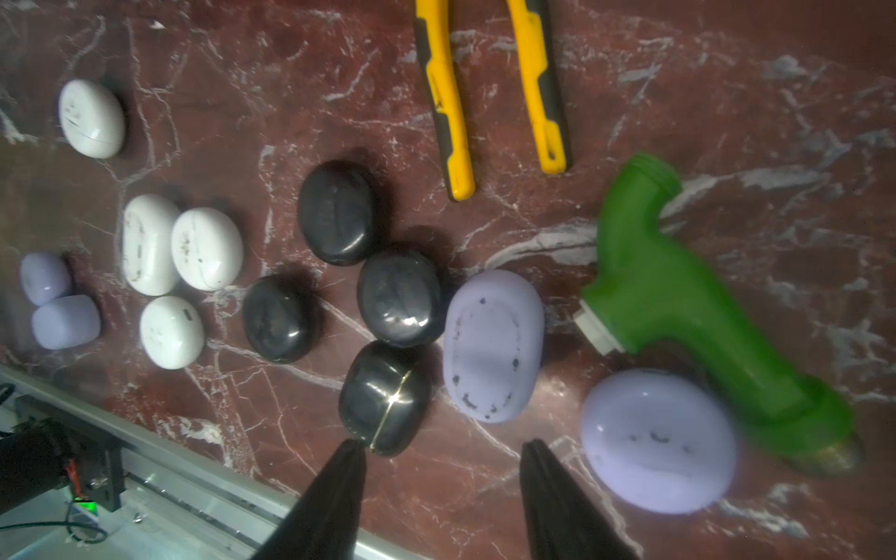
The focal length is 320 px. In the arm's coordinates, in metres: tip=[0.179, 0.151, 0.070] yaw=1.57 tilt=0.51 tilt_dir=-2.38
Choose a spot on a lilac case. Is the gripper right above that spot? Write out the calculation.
Lilac case: pixel (492, 344)
Where the gripper would land: (475, 397)
Gap right in the image ~ 0.007 m
Gap up in the image ~ 0.022 m
Image right, in the arm's axes = (cos(yaw), sin(yaw)) = (cos(1.57), sin(1.57)) = (0.001, 1.000)
Image up, in the arm's axes = (-sin(yaw), cos(yaw)) = (-1.000, 0.001)
Move = gap right * image right + gap up * image up = 0.007 * (0.001, 1.000) + 0.022 * (-1.000, 0.001) = (-0.022, 0.007) m
New position = tip + move = (0.179, 0.151) + (-0.022, 0.007) = (0.157, 0.158) m
Distance to move = sqrt((-0.022)**2 + 0.007**2) = 0.023 m
Lined up (within 0.02 m)? 0.023 >= 0.02, so no
